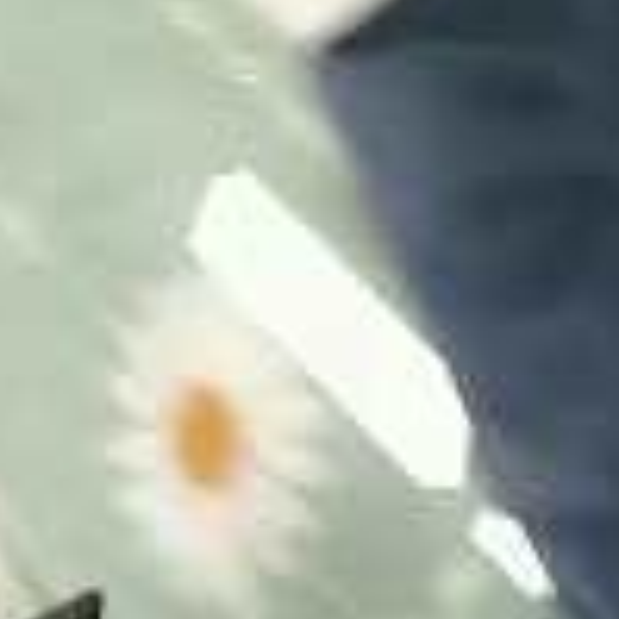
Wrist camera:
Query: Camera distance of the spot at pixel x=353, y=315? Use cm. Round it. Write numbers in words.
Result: Forty-one centimetres
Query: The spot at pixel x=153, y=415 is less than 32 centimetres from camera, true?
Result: No
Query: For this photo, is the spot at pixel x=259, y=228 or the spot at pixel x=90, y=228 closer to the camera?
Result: The spot at pixel x=259, y=228
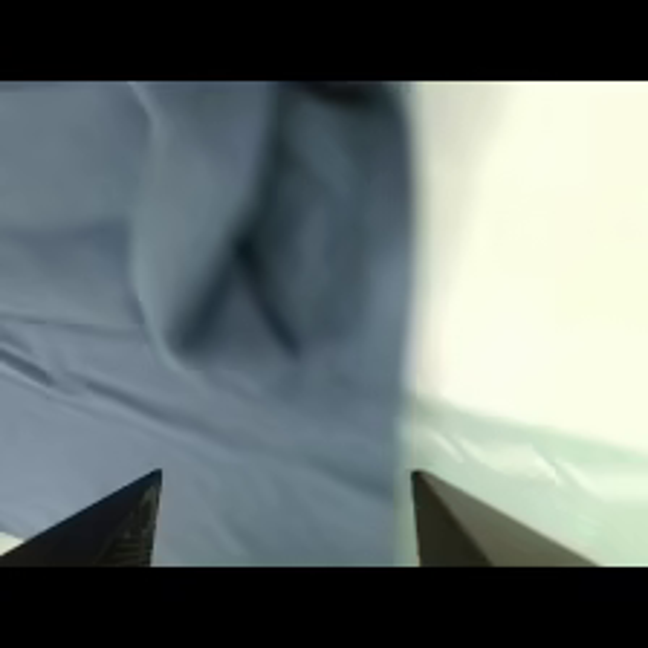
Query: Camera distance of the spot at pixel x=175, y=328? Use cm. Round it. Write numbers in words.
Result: Twenty-eight centimetres
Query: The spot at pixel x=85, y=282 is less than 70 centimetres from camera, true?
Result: Yes
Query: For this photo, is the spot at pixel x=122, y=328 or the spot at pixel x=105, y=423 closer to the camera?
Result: The spot at pixel x=122, y=328
